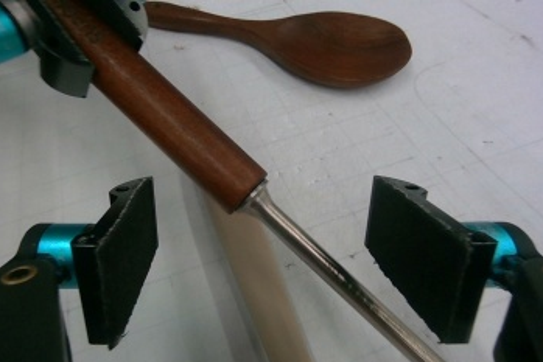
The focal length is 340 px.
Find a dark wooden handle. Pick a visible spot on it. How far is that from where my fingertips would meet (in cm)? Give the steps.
Where the fingertips would meet: pixel (254, 211), depth ≈ 11.2 cm
Dark wooden handle: pixel (162, 112), depth ≈ 10.3 cm
Forward = object depth − fingertip depth = 10.3 − 11.2 = -0.9 cm
Right of the fingertips ≈ -2.9 cm
Down from the fingertips ≈ -3.1 cm
Total distance = √(forward² + right² + down²) = √((-0.9)² + (-2.9)² + (-3.1)²) = 4.3 cm
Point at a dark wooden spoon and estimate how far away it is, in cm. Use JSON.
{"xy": [344, 50], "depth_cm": 23.5}
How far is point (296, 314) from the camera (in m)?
0.133
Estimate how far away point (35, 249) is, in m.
0.070
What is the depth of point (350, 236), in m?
0.163
